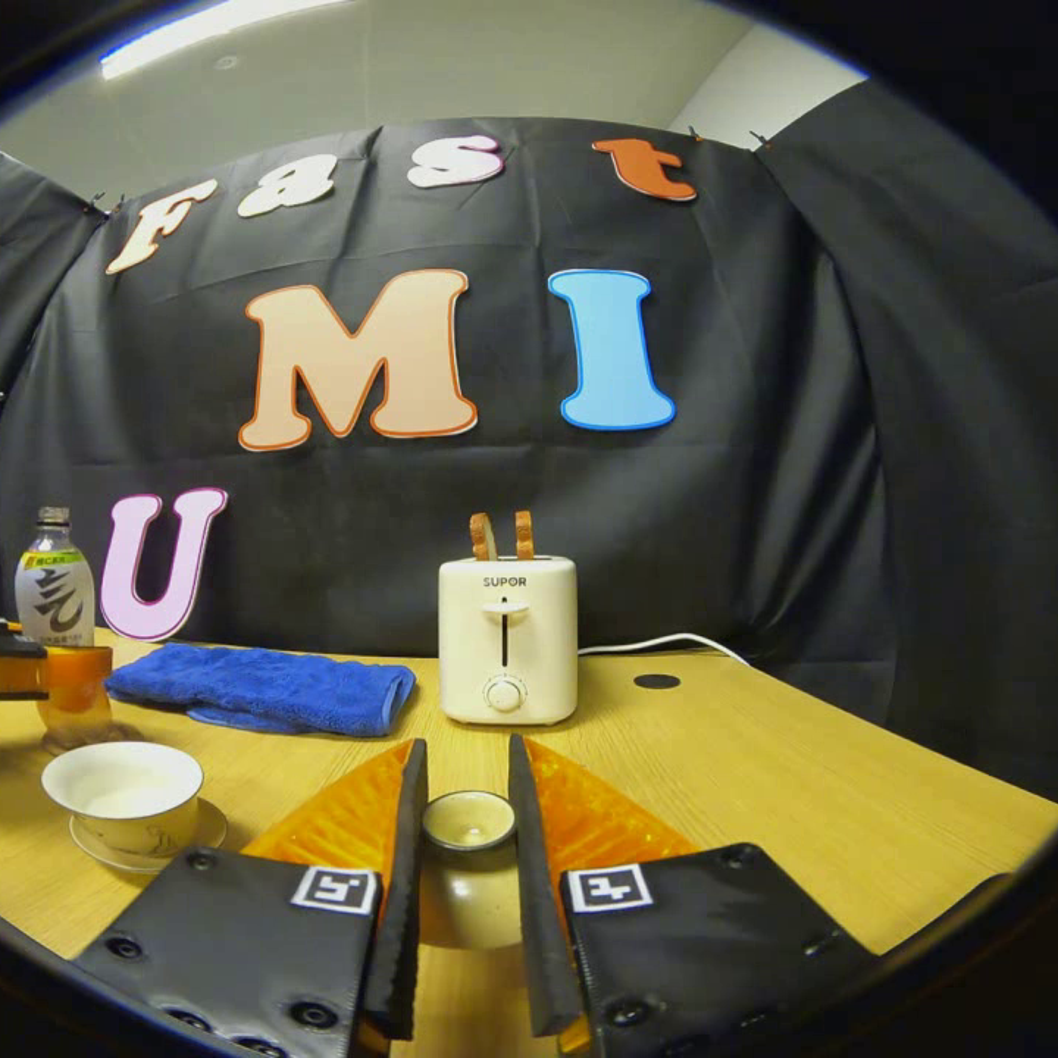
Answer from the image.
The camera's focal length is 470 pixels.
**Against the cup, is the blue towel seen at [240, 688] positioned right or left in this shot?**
left

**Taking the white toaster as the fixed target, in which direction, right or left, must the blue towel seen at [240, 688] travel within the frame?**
right

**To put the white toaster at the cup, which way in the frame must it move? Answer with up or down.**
down

